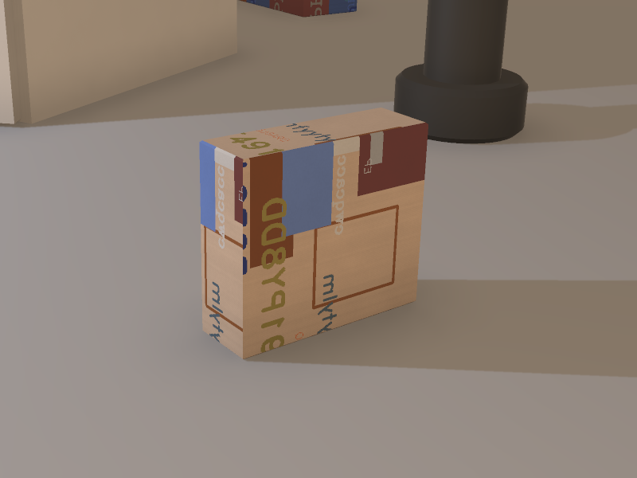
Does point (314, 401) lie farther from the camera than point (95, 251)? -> no
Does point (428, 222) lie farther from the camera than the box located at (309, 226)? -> yes
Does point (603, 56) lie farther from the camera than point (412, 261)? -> yes
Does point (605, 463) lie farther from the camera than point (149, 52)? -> no
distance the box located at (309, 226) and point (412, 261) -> 0.062 meters or so.
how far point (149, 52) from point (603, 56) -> roughly 0.413 meters
